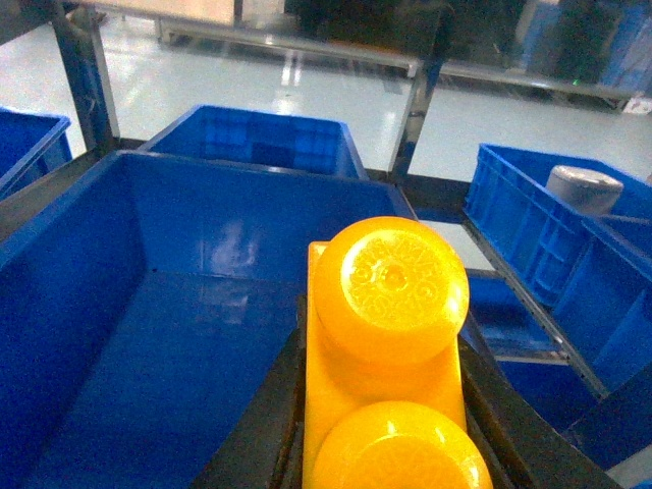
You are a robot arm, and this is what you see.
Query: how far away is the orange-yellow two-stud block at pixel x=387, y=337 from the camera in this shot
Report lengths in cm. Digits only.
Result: 6.5
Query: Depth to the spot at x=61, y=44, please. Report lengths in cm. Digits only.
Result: 76.2
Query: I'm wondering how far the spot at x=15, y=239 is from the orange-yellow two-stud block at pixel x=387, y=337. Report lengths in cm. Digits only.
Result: 36.1
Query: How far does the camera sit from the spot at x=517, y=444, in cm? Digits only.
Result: 6.2
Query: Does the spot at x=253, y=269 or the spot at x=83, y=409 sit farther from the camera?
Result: spot at x=253, y=269
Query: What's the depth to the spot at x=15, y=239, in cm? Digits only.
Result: 31.7
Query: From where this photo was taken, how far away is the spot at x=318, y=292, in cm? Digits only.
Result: 7.0
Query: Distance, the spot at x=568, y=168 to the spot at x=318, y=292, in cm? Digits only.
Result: 102.6
